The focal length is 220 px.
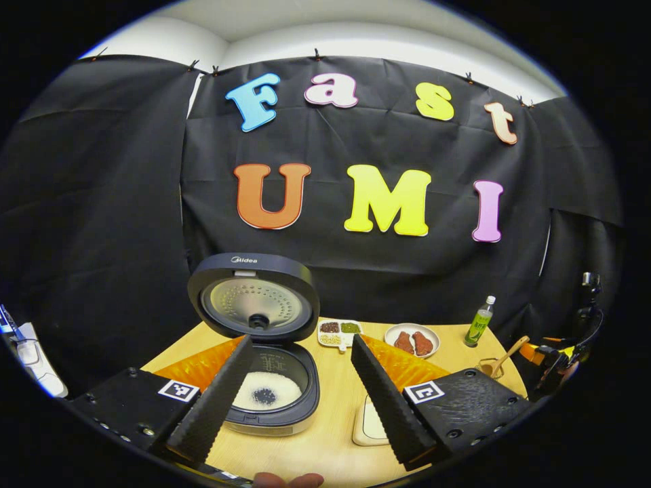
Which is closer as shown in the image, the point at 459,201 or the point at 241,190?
the point at 459,201

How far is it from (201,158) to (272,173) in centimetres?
37.1

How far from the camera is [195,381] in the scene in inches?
2.73

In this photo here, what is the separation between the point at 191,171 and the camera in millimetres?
800

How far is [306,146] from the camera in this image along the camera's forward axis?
0.784m

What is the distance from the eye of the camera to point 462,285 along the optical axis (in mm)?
766

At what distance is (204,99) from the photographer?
0.741 metres

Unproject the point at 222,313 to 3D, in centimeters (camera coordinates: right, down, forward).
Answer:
(-18.5, 14.3, 34.0)

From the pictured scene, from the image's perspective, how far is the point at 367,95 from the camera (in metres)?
0.699

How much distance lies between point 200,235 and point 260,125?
2.070 ft

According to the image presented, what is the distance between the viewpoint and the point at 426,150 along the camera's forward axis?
72.6 cm

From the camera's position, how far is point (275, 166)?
0.807 m

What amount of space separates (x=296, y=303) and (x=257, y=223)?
0.609m

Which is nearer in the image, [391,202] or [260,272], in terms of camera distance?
[260,272]

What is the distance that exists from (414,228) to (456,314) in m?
0.482

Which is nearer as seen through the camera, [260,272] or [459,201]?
[260,272]

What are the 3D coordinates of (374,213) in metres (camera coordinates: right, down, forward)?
(0.188, -0.133, 0.801)
